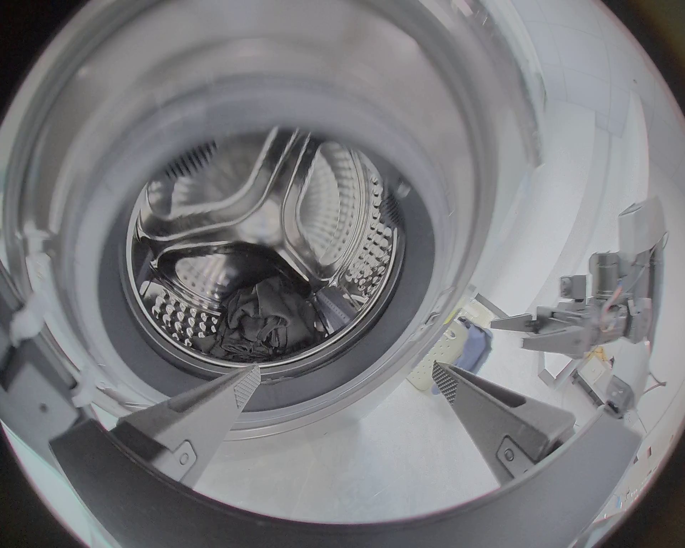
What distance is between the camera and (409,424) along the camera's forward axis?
1.669 ft

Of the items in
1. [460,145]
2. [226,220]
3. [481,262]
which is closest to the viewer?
[460,145]

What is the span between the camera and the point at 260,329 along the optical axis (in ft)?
0.952

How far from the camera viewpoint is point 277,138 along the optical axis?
0.278 metres

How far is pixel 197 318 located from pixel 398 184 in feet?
1.366

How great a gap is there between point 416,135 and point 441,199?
0.052 meters

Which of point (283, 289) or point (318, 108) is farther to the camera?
point (283, 289)

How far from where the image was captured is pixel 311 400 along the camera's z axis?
22.1 cm

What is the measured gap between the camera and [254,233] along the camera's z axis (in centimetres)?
34.0

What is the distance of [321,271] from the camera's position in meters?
0.487

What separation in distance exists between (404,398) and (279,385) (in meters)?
0.591

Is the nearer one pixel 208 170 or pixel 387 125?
pixel 387 125

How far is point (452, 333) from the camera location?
540 mm

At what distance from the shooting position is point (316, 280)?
0.490 metres

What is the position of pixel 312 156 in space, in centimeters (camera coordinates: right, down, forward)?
(-5.8, -23.0, 32.5)

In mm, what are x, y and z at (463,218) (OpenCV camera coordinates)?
(118, -54, 156)

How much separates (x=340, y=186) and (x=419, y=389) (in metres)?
0.774

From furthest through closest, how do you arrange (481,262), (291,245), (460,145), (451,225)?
(291,245) > (481,262) > (451,225) > (460,145)

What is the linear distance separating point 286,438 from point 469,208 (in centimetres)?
45.0

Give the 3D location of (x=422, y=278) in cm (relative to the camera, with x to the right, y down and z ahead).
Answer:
(8.6, 0.6, 19.0)

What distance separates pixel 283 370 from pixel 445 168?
313 millimetres

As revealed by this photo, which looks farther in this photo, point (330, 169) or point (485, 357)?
point (485, 357)

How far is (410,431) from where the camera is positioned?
0.486 m
